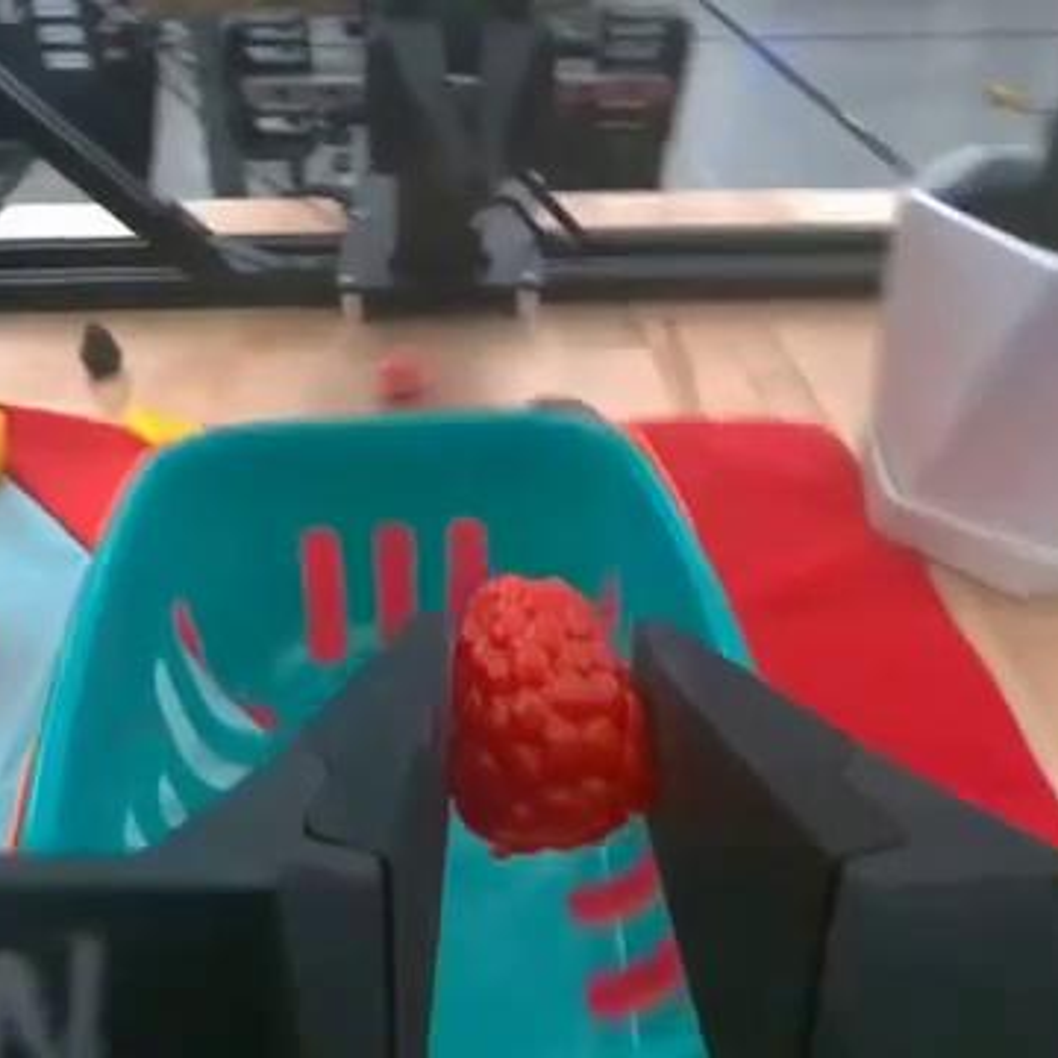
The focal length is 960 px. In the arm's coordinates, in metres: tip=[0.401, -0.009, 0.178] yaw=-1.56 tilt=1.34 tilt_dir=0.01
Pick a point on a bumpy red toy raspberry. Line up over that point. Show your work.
Bumpy red toy raspberry: at (536, 715)
Spot straight below the gripper: (530, 686)
Gap right in the picture: about 0.000 m
Gap up in the picture: about -0.010 m
Picture right, in the arm's axes = (cos(yaw), sin(yaw)) = (cos(-1.56), sin(-1.56)) = (0.011, -1.000)
Picture up, in the arm's axes = (-sin(yaw), cos(yaw)) = (1.000, 0.011)
Move = gap right * picture right + gap up * picture up = 0.000 * (0.011, -1.000) + (-0.010) * (1.000, 0.011) = (-0.010, 0.000) m
Target = tip + move = (0.401, -0.009) + (-0.010, 0.000) = (0.391, -0.009) m
Length of the move = sqrt((-0.010)^2 + 0.000^2) = 0.010 m
Lined up before the move (within 0.02 m)? 0.010 < 0.02, so yes
